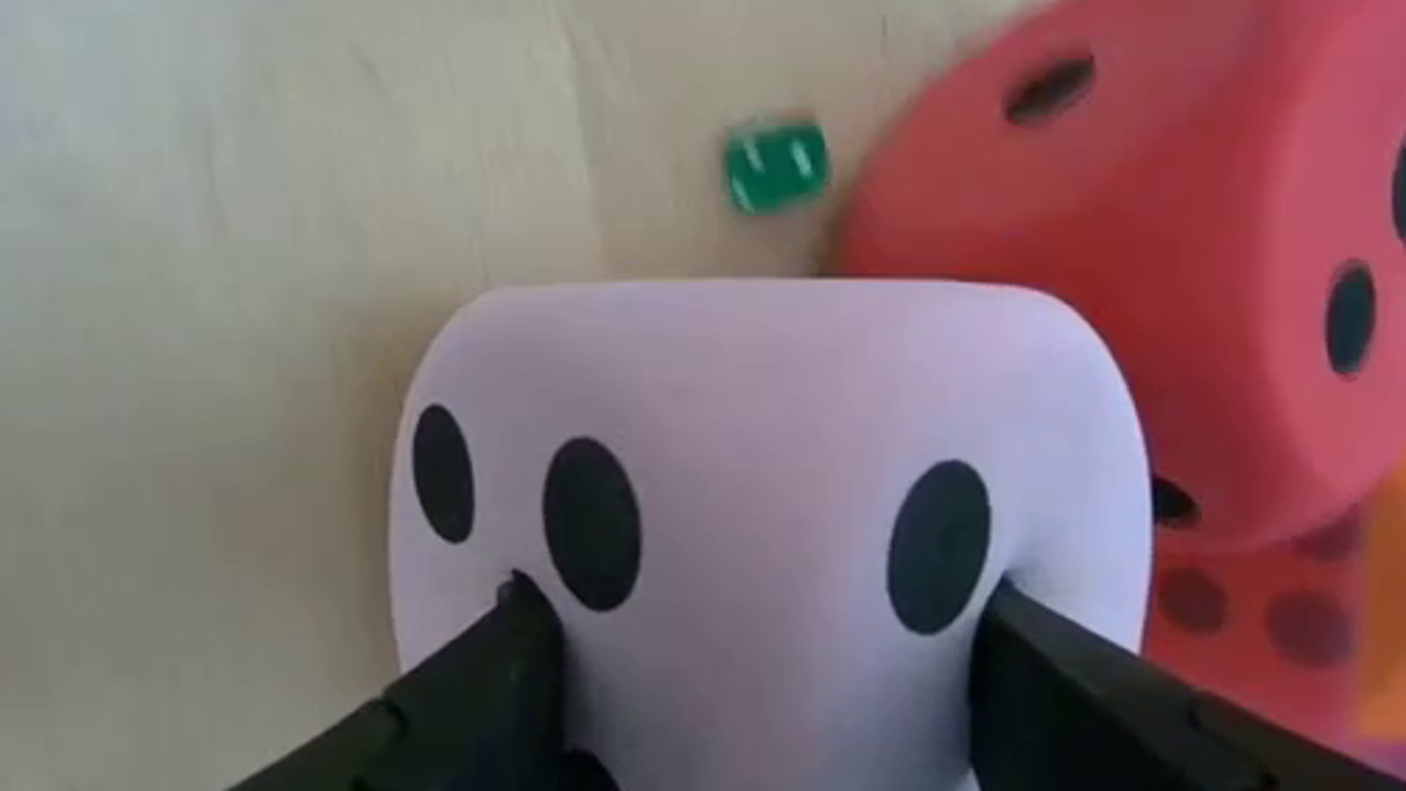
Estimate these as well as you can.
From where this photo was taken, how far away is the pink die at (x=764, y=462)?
0.080 metres

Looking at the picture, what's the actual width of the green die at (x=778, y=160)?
0.014 metres

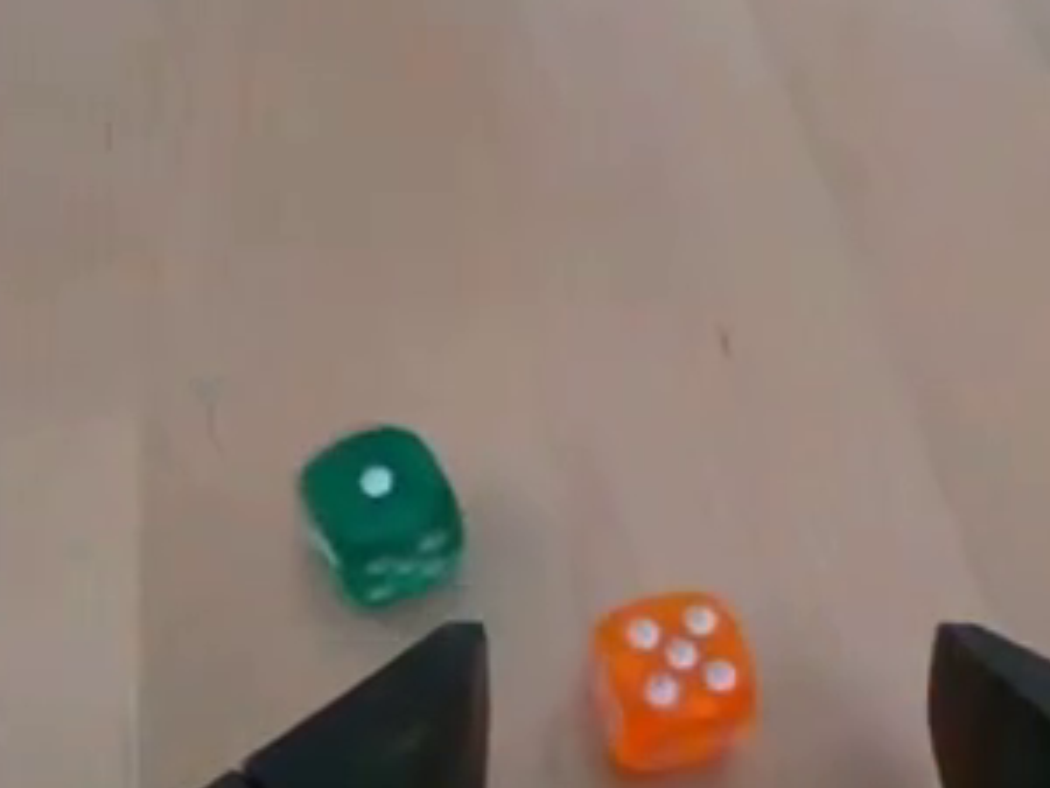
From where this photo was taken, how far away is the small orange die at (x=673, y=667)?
0.117 metres

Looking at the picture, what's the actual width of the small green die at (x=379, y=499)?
0.015 metres

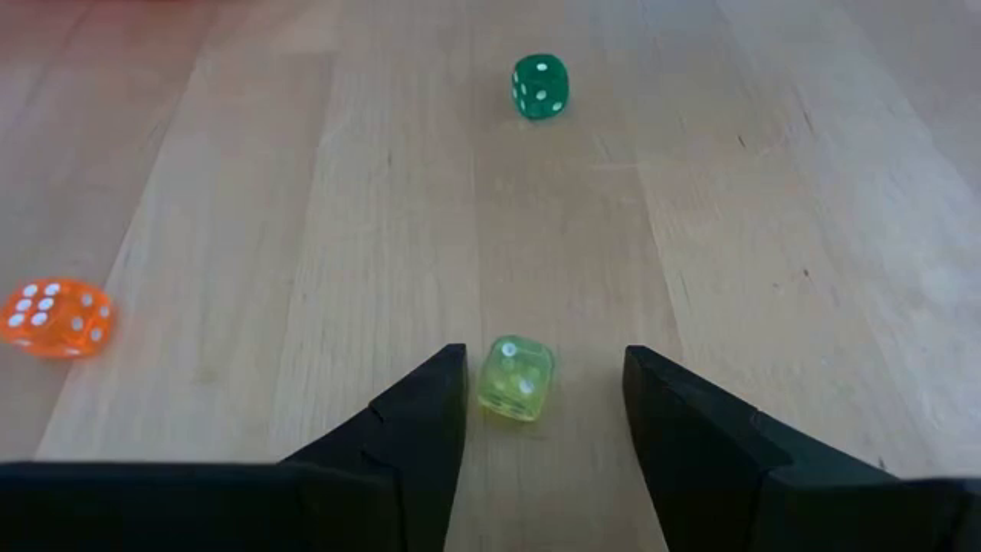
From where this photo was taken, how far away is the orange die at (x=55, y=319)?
0.107 metres

